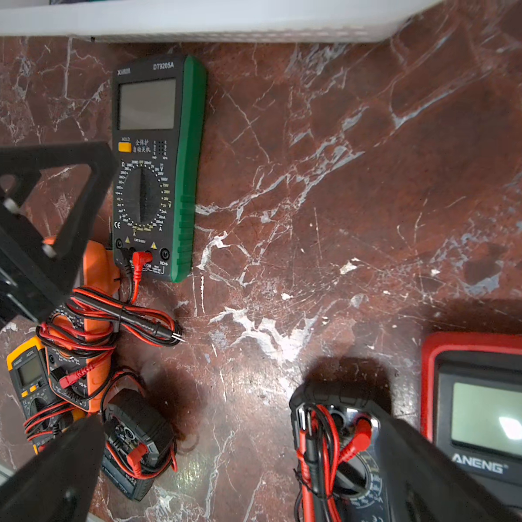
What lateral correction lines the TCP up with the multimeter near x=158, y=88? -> Probably 6.5 centimetres left.
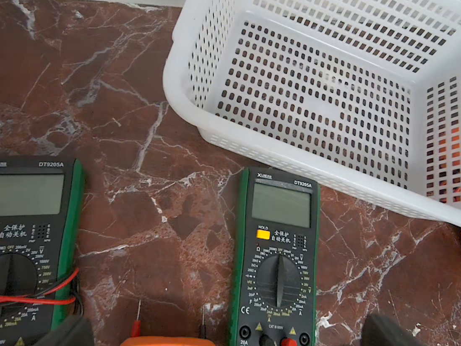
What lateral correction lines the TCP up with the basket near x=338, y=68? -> Probably 15.5 centimetres right.
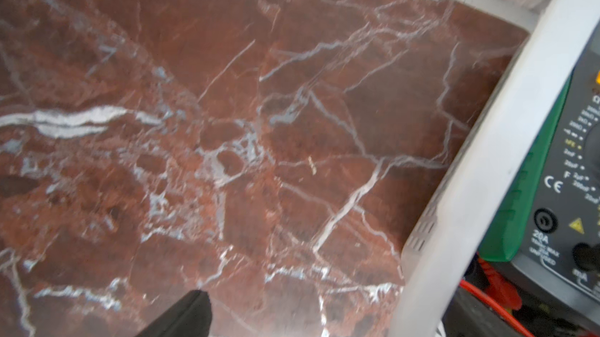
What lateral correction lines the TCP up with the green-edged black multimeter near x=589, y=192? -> Probably 12.8 centimetres right.
